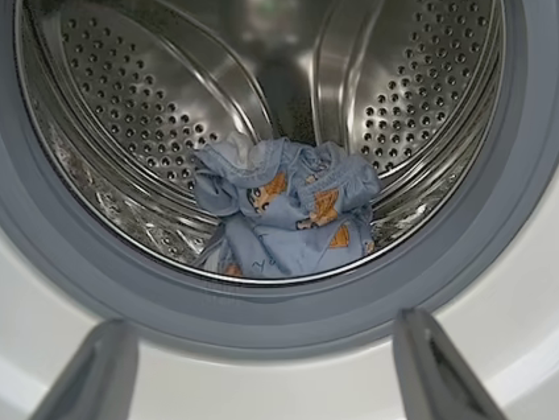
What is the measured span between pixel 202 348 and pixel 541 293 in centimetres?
20.2

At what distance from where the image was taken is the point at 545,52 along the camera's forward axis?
30.6 centimetres

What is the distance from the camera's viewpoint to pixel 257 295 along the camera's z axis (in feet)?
1.351

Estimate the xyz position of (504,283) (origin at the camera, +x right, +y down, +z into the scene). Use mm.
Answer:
(129, 43, 367)

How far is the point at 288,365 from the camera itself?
39.8 cm

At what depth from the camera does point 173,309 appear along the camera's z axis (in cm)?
38.3

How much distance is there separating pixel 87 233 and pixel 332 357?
166 millimetres

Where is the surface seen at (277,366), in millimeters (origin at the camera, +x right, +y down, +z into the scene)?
(-1, 98, 398)

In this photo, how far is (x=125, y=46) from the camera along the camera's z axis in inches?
23.97

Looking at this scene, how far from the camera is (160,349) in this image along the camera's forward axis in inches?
15.42

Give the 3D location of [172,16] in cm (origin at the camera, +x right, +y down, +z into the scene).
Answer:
(-10.3, -18.4, 61.6)

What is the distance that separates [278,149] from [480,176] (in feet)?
0.702

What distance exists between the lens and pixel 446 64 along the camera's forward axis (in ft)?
2.017

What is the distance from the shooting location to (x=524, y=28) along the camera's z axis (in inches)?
12.07

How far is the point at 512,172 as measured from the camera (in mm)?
336
